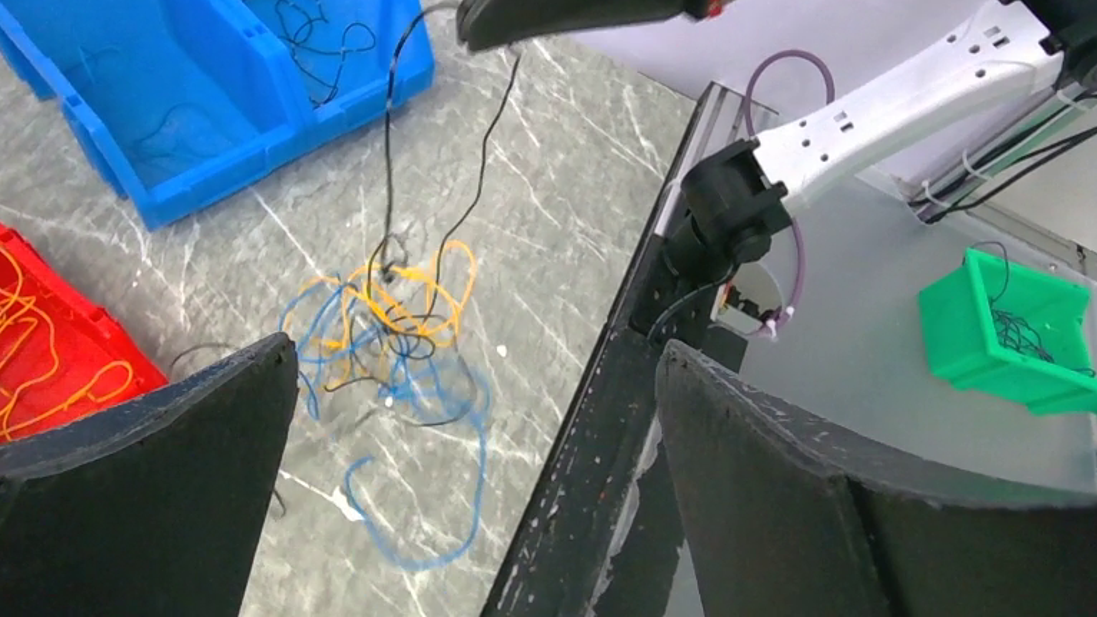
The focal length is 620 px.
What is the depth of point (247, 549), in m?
0.12
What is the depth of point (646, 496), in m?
0.50
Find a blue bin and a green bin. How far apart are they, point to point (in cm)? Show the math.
Blue bin: at (135, 36), depth ~ 60.5 cm
Green bin: at (987, 367), depth ~ 57.7 cm
Offset in the image plane ~ 88.2 cm
Depth offset = 60.5 - 57.7 = 2.8 cm
Total distance = sqrt(offset in the image plane**2 + depth offset**2) = sqrt(88.2**2 + 2.8**2) = 88.2 cm
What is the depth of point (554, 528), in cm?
47.3
